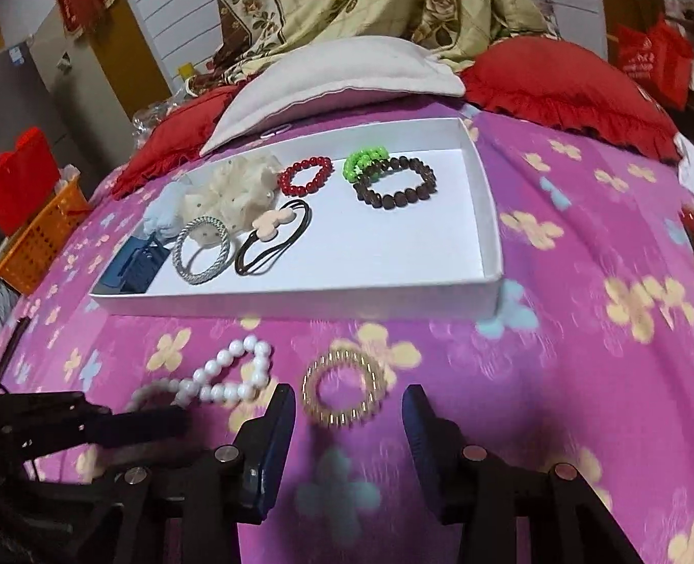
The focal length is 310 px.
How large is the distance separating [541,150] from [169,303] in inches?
13.92

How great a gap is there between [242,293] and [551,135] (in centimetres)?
35.0

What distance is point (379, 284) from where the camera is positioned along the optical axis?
0.141 m

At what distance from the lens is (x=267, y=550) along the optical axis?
0.309 ft

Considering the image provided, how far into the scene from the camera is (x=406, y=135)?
280 mm

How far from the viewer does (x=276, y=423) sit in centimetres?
9.0

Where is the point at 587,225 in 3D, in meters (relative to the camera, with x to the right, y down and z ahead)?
(0.154, -0.041, 0.157)

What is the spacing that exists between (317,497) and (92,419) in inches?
4.77

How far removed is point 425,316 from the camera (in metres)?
0.154

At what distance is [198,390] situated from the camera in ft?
0.516

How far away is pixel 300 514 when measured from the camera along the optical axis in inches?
4.13

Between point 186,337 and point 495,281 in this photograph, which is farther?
point 186,337

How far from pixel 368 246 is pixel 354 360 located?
3.30 inches

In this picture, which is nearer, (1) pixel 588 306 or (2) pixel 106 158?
(1) pixel 588 306

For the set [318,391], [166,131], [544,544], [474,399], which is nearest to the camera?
[544,544]

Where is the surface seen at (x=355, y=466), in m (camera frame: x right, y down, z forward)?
(0.004, 0.077, 0.115)

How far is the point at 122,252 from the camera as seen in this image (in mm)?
264

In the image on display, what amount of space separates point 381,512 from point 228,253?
0.214 metres

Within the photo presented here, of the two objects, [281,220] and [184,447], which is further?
[281,220]

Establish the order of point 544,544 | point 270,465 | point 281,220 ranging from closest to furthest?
point 544,544 < point 270,465 < point 281,220

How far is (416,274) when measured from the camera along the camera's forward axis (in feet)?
0.590

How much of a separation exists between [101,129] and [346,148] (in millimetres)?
1771

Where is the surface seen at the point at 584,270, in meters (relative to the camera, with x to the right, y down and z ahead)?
(0.141, -0.011, 0.149)
